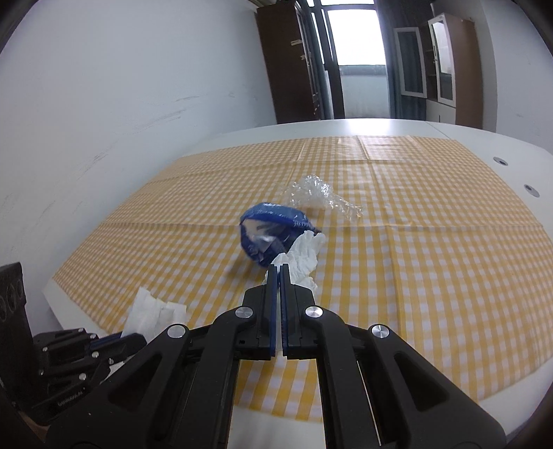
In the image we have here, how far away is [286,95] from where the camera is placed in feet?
7.213

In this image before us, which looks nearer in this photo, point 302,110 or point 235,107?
point 235,107

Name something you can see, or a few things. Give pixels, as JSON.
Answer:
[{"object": "white table", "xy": [487, 137]}, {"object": "white wall", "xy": [120, 102]}, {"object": "crumpled white plastic scrap", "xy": [303, 256]}]

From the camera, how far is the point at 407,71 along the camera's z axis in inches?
71.76

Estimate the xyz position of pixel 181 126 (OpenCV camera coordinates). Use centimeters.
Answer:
(-53.9, -55.1, 105.0)

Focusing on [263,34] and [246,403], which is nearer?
[246,403]

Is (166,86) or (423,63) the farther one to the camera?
(423,63)

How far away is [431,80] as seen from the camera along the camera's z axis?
5.122ft

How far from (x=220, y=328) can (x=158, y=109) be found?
116.7 centimetres

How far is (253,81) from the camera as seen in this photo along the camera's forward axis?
1802 mm

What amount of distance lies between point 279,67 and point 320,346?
2.648 metres

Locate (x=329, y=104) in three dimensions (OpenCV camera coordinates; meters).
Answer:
(0.776, -1.761, 2.756)

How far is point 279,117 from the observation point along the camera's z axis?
2403 millimetres

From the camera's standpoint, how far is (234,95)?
1.522 m

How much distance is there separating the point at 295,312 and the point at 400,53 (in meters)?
3.154

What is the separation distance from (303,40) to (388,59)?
46.81 inches

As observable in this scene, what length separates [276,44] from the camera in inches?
70.99

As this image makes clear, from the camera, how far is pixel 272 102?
225.4cm
